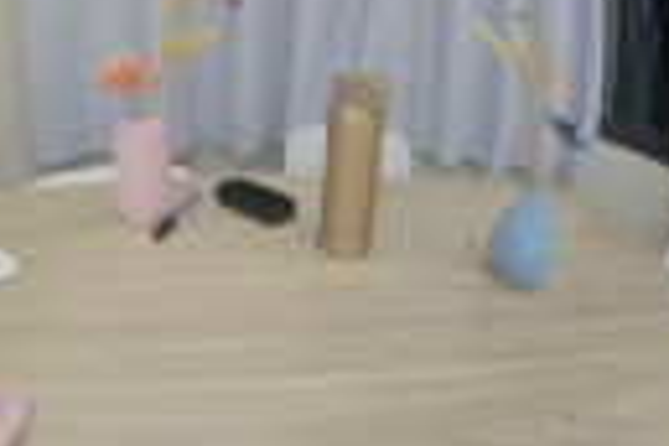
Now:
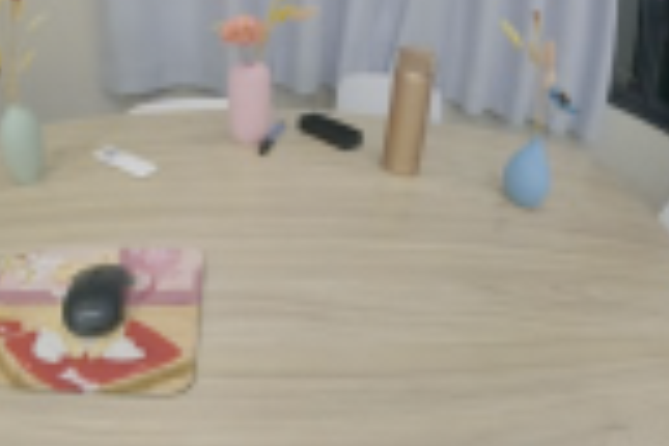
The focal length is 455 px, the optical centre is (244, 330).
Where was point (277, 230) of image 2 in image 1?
[142, 364]
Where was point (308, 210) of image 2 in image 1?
[197, 325]
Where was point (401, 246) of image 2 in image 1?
[331, 380]
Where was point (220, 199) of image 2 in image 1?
[80, 312]
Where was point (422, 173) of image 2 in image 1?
[374, 252]
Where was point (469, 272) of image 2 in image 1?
[436, 416]
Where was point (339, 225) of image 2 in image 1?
[238, 350]
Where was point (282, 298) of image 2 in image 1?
out of view
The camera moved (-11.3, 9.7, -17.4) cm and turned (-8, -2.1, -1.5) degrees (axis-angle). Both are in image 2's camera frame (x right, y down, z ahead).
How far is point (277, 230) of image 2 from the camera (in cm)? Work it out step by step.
In image 1: (142, 364)
Lens distortion: small
With the camera's turn undone = (142, 364) rotated by (8, 2.1, 1.5) degrees = (159, 298)
Shift in x = 159 − 277 = -118 px
Pixels from centre = 159 − 244 = -85 px
Depth = (focal length × move right − pixels from centre × move ahead) / shift = (455 × (-11.3) − (-85) × (-17.4)) / (-118) = (-5141.5 − 1479) / (-118) = -6620.5 / (-118) = 56.1 cm
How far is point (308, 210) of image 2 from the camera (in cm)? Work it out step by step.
In image 1: (197, 325)
Lens distortion: small
With the camera's turn undone = (197, 325) rotated by (8, 2.1, 1.5) degrees = (214, 260)
Shift in x = 214 − 308 = -94 px
Pixels from centre = 214 − 244 = -30 px
Depth = (focal length × move right − pixels from centre × move ahead) / shift = (455 × (-11.3) − (-30) × (-17.4)) / (-94) = (-5141.5 − 522) / (-94) = -5663.5 / (-94) = 60.2 cm
